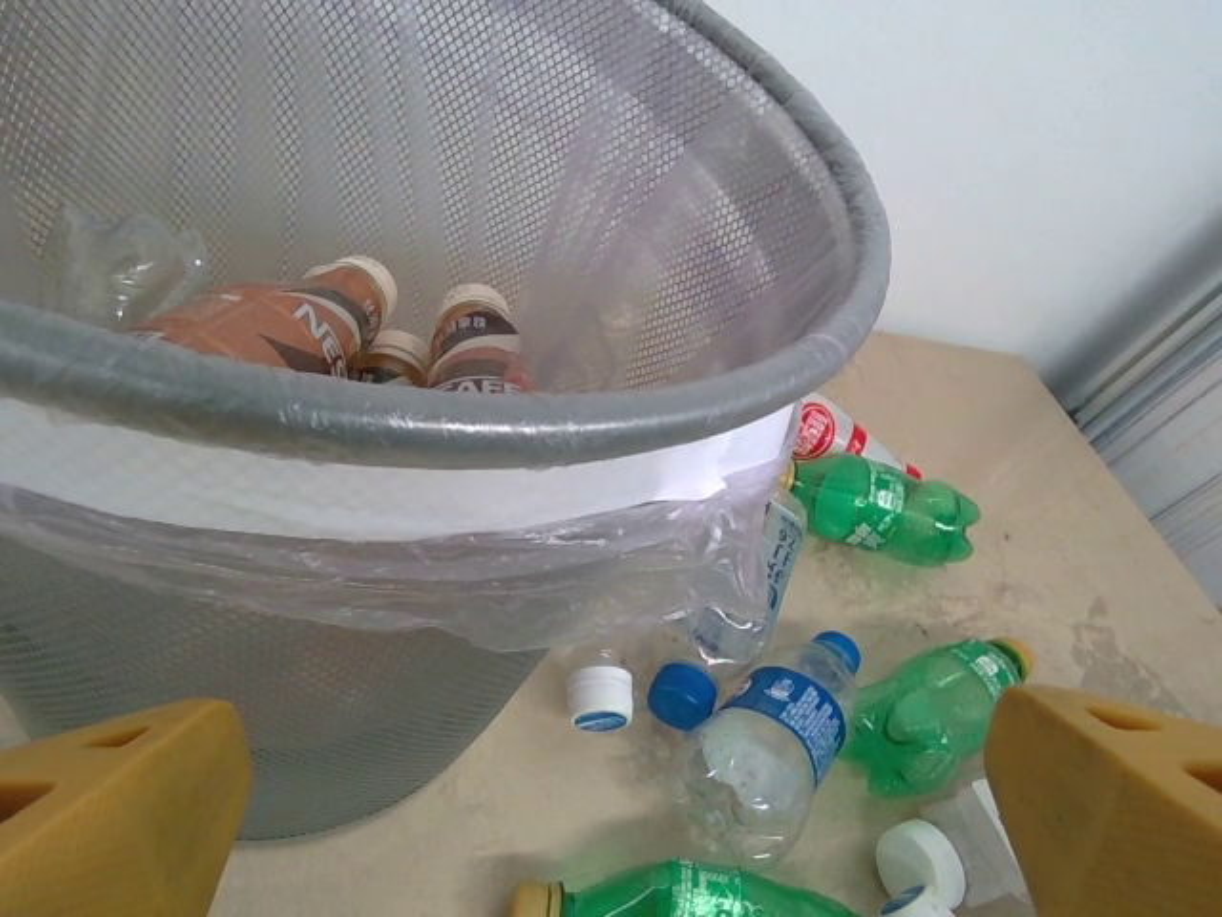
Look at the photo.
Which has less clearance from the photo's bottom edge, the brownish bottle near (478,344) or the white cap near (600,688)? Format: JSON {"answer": "the white cap"}
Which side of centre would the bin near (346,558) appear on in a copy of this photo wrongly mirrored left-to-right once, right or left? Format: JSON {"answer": "right"}
